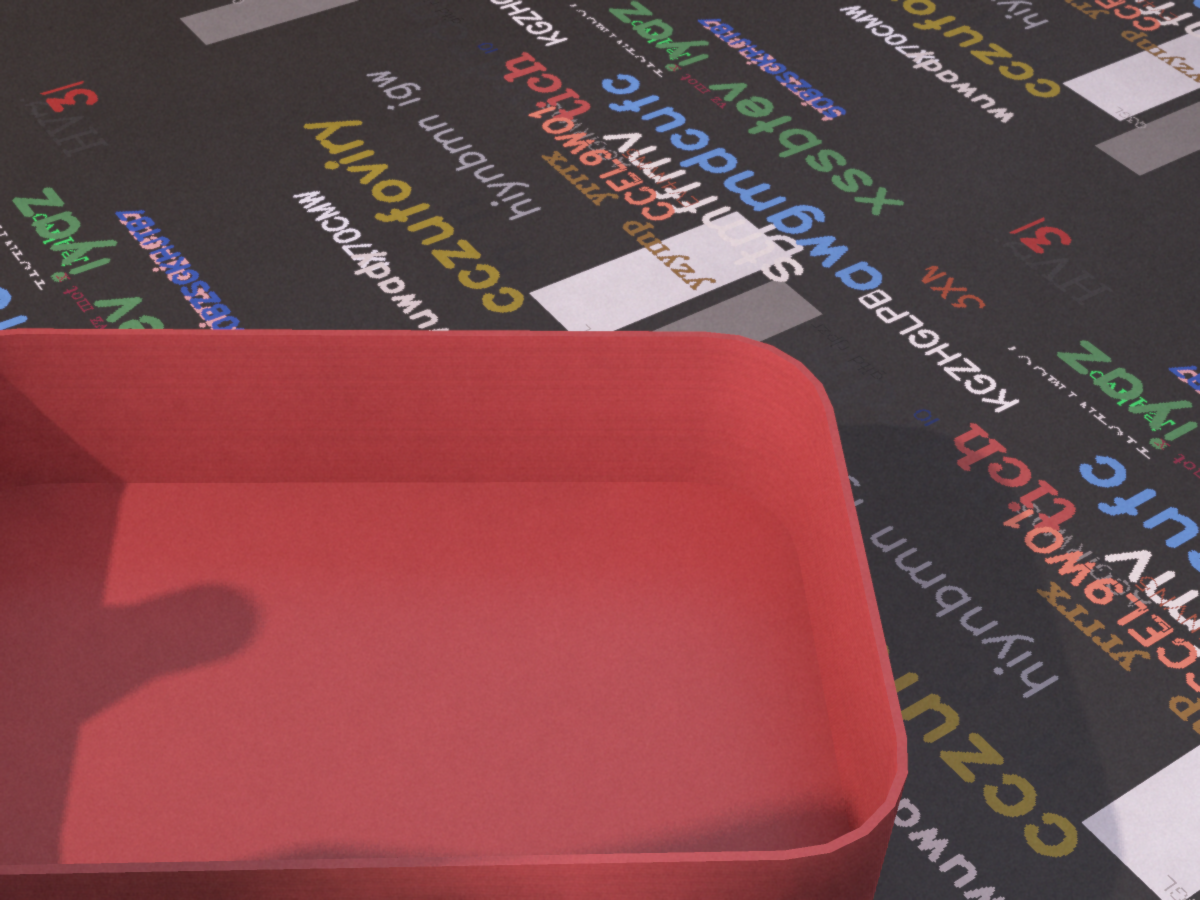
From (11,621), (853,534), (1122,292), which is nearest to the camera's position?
(853,534)

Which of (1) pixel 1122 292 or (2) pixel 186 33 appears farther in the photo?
(2) pixel 186 33

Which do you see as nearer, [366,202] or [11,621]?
[11,621]

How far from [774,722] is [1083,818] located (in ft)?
0.318

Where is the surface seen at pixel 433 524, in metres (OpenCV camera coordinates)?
(-0.056, 0.025, 0.633)

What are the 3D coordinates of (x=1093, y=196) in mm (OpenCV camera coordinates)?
(212, -109, 801)

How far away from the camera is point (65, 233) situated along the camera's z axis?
74.3cm

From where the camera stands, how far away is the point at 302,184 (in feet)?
2.546

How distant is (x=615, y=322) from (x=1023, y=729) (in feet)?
0.757

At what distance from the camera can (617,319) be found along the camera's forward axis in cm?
72.3

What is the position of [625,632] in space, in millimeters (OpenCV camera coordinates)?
(8, 59, 602)

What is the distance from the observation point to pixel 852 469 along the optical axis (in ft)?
2.193

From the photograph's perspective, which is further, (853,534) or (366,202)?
(366,202)

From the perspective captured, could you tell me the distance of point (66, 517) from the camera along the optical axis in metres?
0.626

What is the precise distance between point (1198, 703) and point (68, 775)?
1.155ft

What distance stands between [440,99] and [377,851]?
1.307 ft

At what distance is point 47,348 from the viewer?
23.48 inches

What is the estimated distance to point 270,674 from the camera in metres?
0.582

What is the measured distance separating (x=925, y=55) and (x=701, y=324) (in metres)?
0.236

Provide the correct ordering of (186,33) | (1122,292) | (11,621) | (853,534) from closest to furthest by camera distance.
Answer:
(853,534) → (11,621) → (1122,292) → (186,33)

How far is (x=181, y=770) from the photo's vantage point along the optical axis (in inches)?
21.79

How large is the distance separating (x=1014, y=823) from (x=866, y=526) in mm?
127

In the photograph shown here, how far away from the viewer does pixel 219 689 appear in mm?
576
